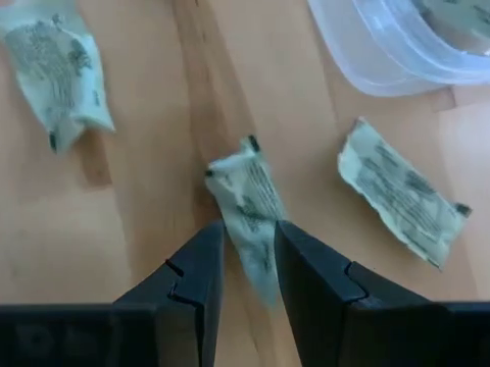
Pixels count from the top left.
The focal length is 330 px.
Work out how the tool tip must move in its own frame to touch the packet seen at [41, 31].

7.3 centimetres to the left, then 6.5 centimetres up, then 2.8 centimetres forward

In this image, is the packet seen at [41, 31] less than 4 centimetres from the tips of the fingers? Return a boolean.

false

